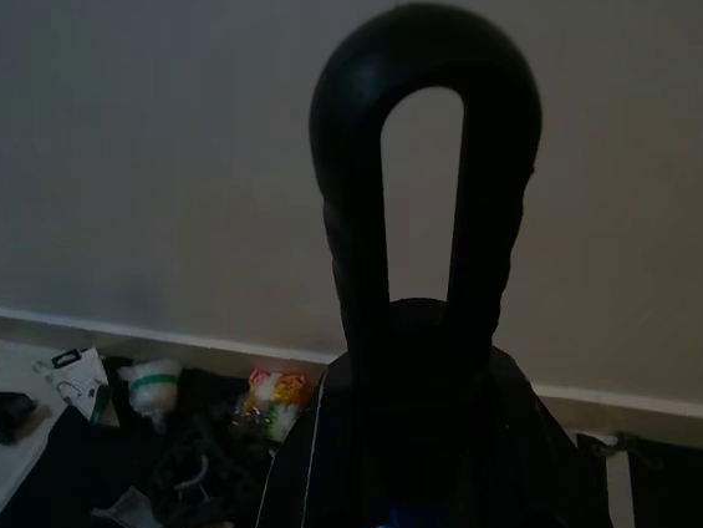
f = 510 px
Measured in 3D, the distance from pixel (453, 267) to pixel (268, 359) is 79.0 cm.
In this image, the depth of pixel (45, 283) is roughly 84.5 cm.
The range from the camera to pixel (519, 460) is 6.6 cm.
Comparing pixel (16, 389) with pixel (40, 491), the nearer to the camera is pixel (40, 491).
